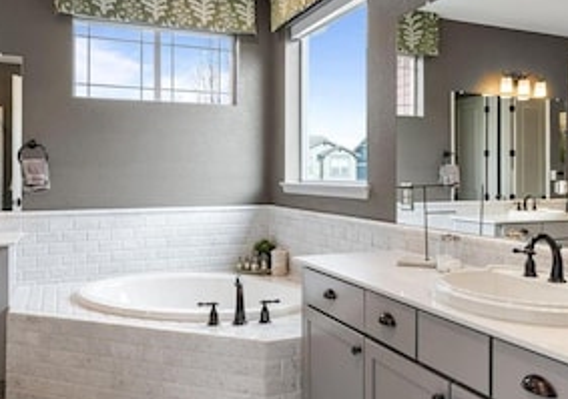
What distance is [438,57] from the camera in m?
2.51

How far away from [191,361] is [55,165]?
73.7 inches

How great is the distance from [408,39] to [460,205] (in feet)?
2.78

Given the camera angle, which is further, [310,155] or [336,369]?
[310,155]

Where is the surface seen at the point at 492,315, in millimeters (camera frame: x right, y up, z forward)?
(552, -305, 1490)

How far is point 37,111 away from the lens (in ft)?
12.6

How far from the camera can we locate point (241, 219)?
14.3 feet

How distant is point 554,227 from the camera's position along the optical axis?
1.97 m

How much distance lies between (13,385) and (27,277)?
2.76 feet

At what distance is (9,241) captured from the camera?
128 inches

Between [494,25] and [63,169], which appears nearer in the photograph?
[494,25]

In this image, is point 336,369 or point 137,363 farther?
point 137,363

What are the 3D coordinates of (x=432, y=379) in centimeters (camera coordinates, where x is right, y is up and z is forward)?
(43, -52, 164)

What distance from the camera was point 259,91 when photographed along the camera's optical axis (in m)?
4.39

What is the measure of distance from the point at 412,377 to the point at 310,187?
2193 millimetres

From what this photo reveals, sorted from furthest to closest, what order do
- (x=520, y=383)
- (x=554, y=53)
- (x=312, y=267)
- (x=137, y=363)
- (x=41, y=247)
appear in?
1. (x=41, y=247)
2. (x=137, y=363)
3. (x=312, y=267)
4. (x=554, y=53)
5. (x=520, y=383)

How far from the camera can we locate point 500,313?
1.47 m

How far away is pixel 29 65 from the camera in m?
3.82

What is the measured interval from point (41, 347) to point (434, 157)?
2.25 metres

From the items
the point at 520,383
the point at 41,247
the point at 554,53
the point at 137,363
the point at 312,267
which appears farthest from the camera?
the point at 41,247

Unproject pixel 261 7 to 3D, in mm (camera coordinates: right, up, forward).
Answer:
(-156, 1460, 4349)

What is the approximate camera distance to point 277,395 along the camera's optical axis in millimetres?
2568

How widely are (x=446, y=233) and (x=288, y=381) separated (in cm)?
97
